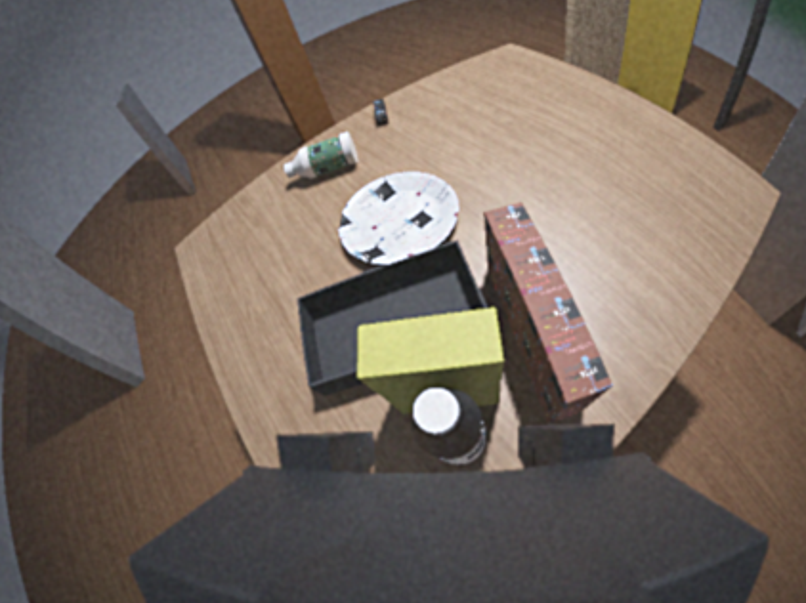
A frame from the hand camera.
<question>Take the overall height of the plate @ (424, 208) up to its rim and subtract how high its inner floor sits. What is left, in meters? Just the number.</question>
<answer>0.015</answer>
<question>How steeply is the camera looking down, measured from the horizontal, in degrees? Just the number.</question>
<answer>58</answer>
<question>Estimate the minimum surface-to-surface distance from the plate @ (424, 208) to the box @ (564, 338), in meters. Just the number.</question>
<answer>0.072</answer>
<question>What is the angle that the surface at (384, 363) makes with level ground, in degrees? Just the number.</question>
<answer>1</answer>
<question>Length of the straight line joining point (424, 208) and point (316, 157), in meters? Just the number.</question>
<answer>0.248</answer>
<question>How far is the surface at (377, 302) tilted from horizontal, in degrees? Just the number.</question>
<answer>1</answer>
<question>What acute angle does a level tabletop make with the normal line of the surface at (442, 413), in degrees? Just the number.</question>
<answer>89</answer>
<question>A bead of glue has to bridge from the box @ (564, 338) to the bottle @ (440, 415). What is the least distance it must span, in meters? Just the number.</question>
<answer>0.074</answer>
